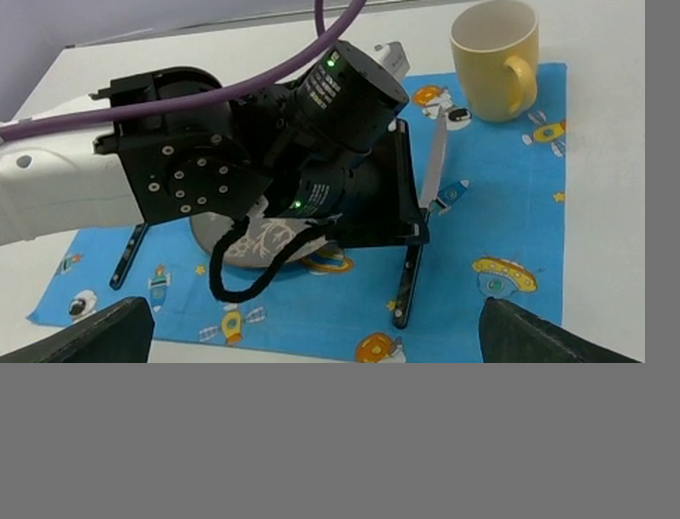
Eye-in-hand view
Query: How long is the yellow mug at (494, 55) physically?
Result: I'd put the yellow mug at (494, 55) at 116 mm.
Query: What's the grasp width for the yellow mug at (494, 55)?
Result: I'd say 76 mm.
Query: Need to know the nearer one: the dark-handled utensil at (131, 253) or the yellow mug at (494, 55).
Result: The yellow mug is closer.
